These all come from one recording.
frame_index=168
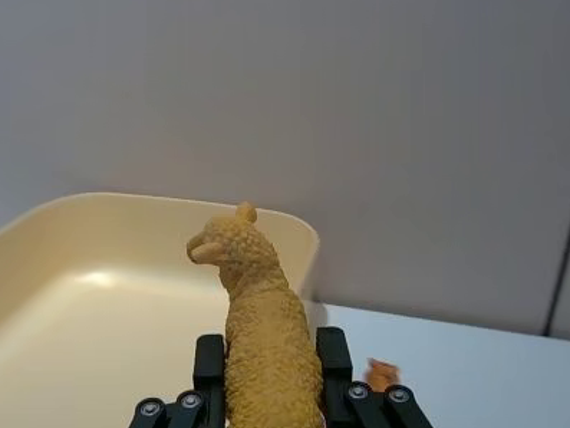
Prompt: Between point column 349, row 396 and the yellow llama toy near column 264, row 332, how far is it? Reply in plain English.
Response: The Euclidean distance from the yellow llama toy near column 264, row 332 to point column 349, row 396 measures 1.2 in.

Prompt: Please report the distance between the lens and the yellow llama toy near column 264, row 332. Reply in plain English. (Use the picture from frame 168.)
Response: In camera coordinates, the yellow llama toy near column 264, row 332 has a depth of 6.4 in.

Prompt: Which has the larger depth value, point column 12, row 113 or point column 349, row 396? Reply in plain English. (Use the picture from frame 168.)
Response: Depth comparison of point column 12, row 113 and point column 349, row 396: the farther is point column 12, row 113.

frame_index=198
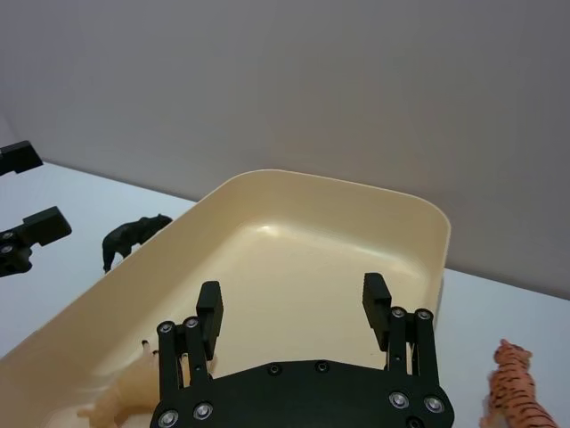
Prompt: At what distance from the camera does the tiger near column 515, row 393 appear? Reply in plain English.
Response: From the look of it, the tiger near column 515, row 393 is 8.8 in from the camera.

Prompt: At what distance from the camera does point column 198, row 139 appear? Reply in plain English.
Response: The camera is separated from point column 198, row 139 by 18.2 in.

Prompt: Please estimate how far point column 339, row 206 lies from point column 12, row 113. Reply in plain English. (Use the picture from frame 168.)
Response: A string stretched from point column 339, row 206 to point column 12, row 113 would measure 11.7 in.

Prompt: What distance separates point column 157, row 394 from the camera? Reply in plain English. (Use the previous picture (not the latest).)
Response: Point column 157, row 394 has a depth from the camera of 15.2 in.

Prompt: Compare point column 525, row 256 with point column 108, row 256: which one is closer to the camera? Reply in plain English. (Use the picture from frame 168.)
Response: Out of point column 525, row 256 and point column 108, row 256, closest to the camera is point column 525, row 256.

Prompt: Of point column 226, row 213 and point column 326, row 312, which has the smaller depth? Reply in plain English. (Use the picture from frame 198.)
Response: Between point column 226, row 213 and point column 326, row 312, the one closer to the camera is point column 326, row 312.

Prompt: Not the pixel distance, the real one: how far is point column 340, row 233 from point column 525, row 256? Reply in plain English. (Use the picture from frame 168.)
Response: Measured in 3D, the distance from point column 340, row 233 to point column 525, row 256 is 5.5 in.

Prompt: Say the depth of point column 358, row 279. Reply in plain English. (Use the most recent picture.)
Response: In camera coordinates, point column 358, row 279 has a depth of 14.7 in.

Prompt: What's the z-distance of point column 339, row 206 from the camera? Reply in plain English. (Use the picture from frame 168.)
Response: The distance from the camera to point column 339, row 206 is 17.7 in.

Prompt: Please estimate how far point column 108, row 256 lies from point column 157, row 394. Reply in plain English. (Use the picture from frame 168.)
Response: Straight-line distance, point column 108, row 256 to point column 157, row 394: 6.6 in.

